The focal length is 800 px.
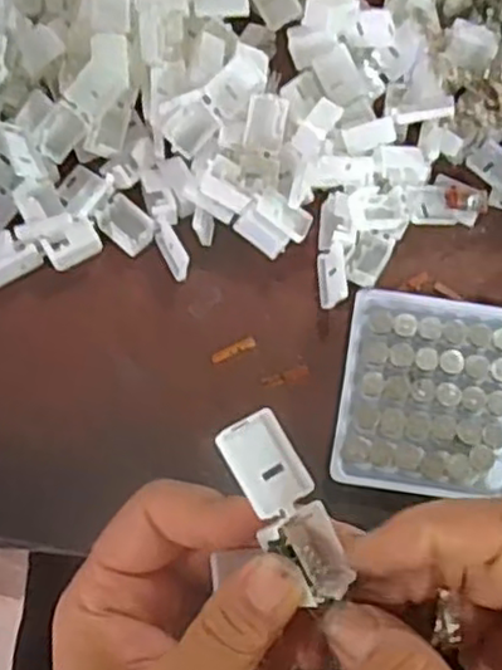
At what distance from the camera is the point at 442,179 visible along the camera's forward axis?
40.7cm

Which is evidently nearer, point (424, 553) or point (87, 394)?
point (424, 553)

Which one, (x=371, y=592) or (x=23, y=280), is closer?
(x=371, y=592)

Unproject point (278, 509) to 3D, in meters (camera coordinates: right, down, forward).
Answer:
(0.008, 0.049, 0.221)

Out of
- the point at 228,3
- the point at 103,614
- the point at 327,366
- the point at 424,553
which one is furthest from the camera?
the point at 228,3

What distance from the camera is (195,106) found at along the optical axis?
1.305 feet

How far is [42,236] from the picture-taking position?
0.388m

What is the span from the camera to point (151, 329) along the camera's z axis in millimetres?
386

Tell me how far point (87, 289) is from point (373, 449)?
15.9 centimetres

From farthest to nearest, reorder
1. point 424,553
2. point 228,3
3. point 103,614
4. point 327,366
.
1. point 228,3
2. point 327,366
3. point 103,614
4. point 424,553

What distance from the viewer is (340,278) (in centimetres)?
37.6

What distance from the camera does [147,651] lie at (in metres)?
0.236

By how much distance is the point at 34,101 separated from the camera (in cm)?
41.4

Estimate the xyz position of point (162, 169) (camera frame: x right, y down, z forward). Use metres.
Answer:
(-0.043, -0.081, 0.400)

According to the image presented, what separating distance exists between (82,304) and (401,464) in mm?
170

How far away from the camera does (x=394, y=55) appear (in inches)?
16.26

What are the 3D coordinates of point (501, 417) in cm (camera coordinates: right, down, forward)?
(11.4, 3.8, 35.6)

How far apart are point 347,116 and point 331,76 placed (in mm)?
23

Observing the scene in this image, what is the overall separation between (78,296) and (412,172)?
17.3cm

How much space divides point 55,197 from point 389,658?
28.1 centimetres

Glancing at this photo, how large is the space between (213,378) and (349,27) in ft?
0.620

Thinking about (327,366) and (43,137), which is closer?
(327,366)

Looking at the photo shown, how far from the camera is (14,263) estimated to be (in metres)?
0.387
